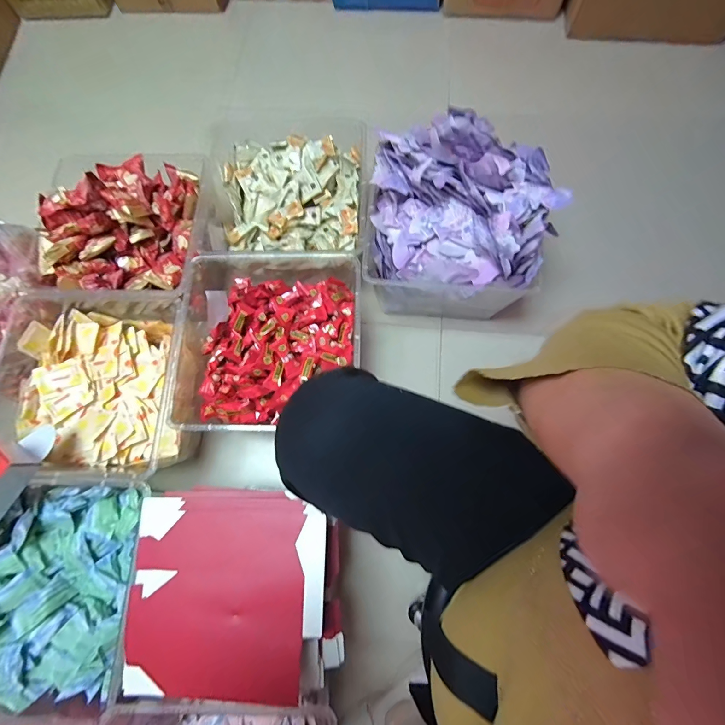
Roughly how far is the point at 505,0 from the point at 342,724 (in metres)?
1.72

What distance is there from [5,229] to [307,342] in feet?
1.91

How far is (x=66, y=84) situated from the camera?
44.31 inches

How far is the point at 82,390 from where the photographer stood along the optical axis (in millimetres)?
641

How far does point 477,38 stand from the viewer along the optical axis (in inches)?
42.81

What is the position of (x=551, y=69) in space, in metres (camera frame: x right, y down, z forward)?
(0.593, -0.919, 1.113)

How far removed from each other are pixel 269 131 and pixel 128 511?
1426 mm

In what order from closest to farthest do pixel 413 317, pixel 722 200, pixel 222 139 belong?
pixel 413 317 < pixel 722 200 < pixel 222 139

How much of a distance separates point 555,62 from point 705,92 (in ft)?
1.36

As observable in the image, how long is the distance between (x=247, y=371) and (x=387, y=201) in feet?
1.32

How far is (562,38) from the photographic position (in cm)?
102.6

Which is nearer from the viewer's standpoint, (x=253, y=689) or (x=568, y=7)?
(x=253, y=689)

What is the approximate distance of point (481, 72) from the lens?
1158mm

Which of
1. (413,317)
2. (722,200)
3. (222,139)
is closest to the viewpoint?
(413,317)

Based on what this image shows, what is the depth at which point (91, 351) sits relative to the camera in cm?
65.6

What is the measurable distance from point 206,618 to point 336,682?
0.30 metres

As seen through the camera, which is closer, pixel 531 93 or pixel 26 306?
pixel 26 306

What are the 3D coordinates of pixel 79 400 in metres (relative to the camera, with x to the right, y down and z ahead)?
(-0.508, 0.067, 0.636)

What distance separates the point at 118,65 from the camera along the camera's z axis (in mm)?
1164

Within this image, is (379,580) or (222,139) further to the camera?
(222,139)

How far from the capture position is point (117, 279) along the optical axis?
664mm

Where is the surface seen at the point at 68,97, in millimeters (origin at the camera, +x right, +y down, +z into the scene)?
(-950, -856, 1145)

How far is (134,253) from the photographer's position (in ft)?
2.27
